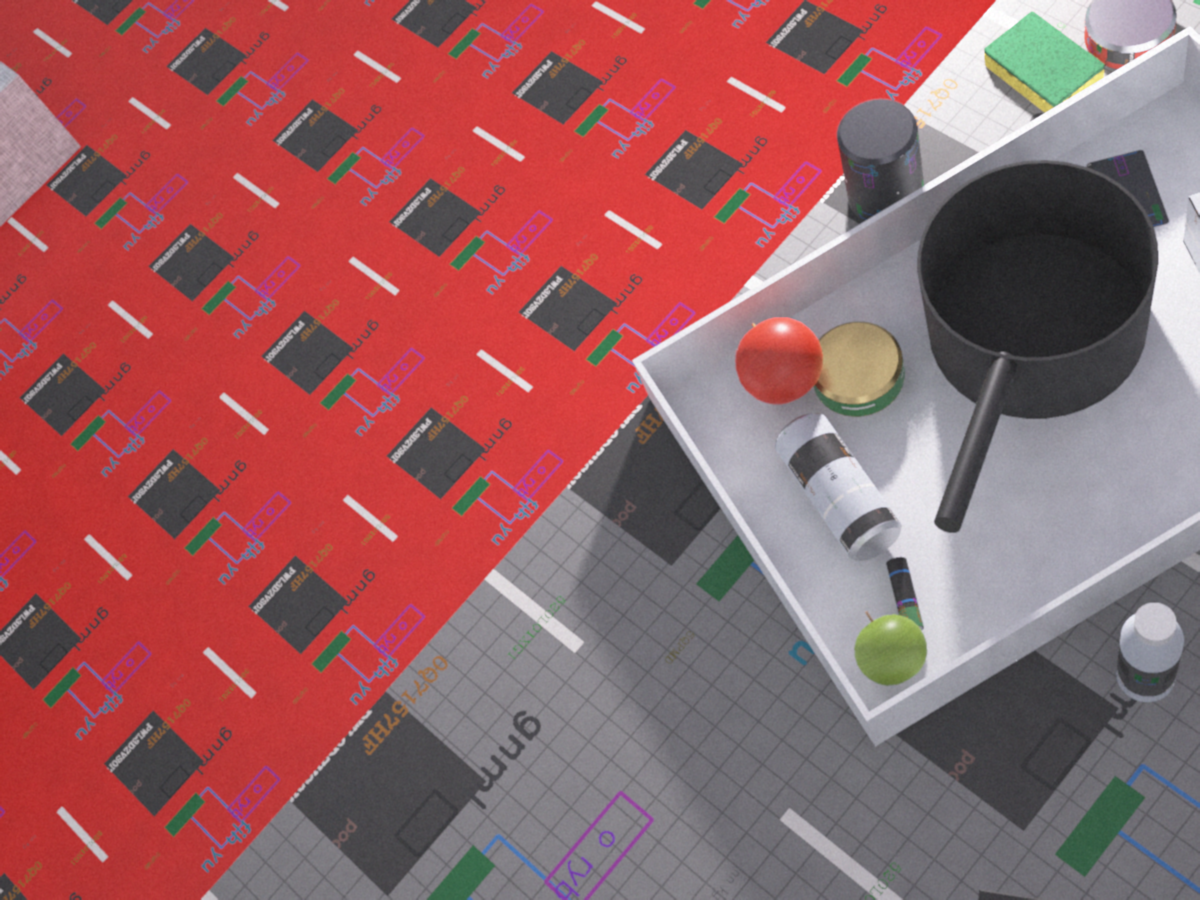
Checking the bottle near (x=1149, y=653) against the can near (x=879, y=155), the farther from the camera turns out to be the can.
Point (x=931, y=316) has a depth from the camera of 1.4m.
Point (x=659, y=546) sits 1.5m from the camera.
